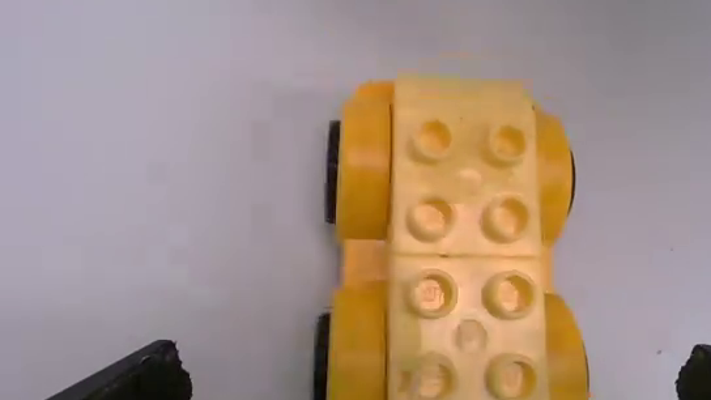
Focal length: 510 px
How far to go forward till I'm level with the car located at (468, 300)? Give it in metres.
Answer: 0.011 meters
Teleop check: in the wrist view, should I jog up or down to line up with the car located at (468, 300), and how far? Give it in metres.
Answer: 0.009 meters up
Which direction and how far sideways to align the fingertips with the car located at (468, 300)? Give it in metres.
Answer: 0.007 meters right
